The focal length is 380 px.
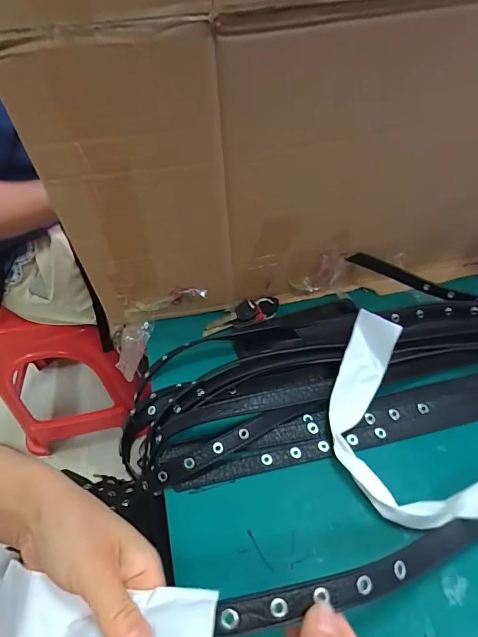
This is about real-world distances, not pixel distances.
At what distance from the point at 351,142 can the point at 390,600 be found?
395 millimetres

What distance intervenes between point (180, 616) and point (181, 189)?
33.6 cm

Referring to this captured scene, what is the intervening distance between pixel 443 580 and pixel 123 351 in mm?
411

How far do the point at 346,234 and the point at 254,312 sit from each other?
5.80 inches

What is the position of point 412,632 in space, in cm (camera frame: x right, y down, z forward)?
(12.8, 23.2, 28.0)

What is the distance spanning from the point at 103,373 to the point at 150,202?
0.65 m

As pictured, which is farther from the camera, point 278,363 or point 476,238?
point 476,238

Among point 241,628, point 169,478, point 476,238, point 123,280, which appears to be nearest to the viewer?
point 241,628

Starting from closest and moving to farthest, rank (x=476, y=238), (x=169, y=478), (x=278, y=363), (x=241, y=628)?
(x=241, y=628), (x=169, y=478), (x=278, y=363), (x=476, y=238)

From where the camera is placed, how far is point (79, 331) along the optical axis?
863 mm

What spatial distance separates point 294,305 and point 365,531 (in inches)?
11.05

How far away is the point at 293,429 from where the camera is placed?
15.49 inches

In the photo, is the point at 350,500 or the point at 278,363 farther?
the point at 278,363

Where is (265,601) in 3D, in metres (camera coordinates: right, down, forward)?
(0.016, 0.170, 0.229)

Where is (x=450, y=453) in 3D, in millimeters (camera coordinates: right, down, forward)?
(207, 132, 372)

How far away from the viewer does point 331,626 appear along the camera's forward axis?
0.728 ft

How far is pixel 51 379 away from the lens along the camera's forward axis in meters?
1.30

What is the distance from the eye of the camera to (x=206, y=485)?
36.3 cm

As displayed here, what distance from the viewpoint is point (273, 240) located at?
44.5 cm

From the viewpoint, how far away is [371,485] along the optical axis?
34.1 cm

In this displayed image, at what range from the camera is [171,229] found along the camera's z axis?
0.41 m

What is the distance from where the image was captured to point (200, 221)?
1.347ft

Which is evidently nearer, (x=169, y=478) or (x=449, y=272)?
(x=169, y=478)
